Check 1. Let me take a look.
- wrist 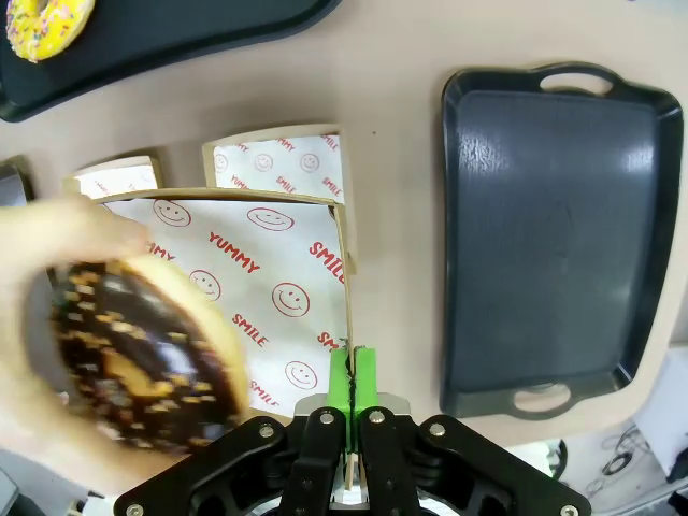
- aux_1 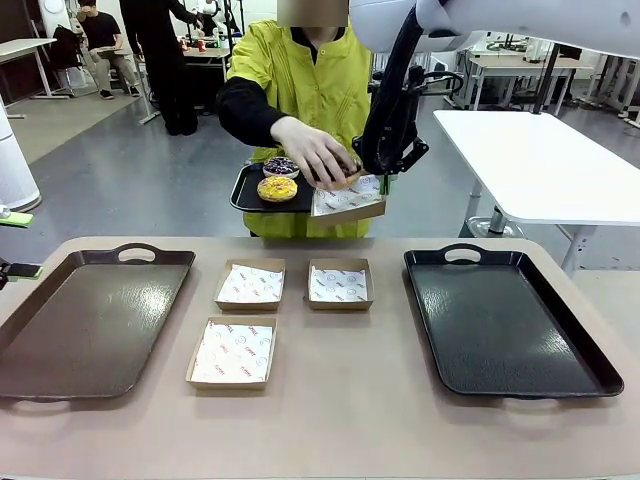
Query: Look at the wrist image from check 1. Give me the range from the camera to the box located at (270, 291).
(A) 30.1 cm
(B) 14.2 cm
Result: (B)
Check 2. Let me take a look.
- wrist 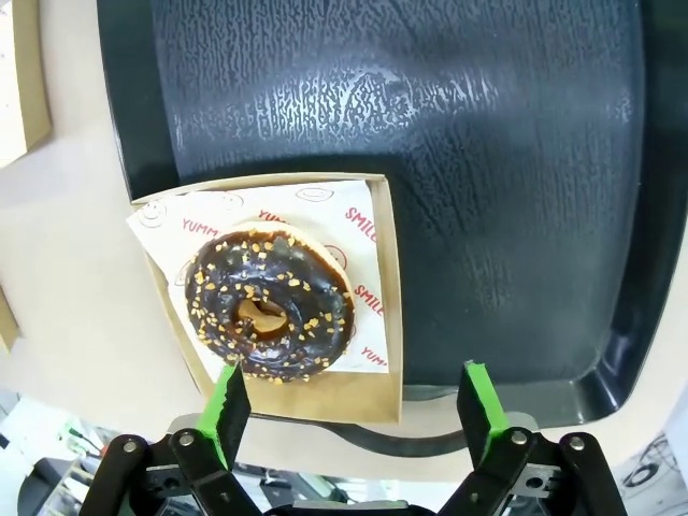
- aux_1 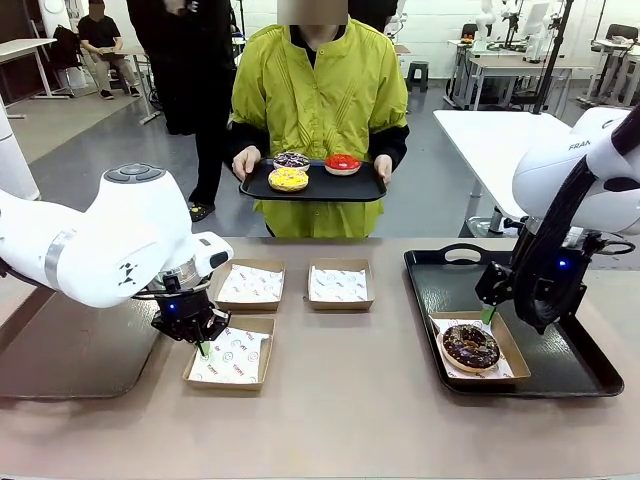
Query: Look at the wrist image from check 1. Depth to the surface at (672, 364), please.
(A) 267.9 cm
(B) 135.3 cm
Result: (B)
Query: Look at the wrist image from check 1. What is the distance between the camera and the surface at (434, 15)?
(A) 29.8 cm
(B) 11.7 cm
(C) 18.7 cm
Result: (A)
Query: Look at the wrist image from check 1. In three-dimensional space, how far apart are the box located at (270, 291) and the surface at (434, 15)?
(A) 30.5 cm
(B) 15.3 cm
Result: (A)
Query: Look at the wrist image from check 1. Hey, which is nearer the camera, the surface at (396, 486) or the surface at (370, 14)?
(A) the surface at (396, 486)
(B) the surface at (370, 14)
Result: (A)
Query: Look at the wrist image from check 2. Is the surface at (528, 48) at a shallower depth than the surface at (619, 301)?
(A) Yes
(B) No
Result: (A)
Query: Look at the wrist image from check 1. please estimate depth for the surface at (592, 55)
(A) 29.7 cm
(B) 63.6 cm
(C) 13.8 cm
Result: (A)
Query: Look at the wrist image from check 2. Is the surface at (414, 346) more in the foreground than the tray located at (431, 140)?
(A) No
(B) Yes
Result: (A)
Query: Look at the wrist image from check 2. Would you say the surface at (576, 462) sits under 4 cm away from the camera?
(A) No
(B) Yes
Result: (A)
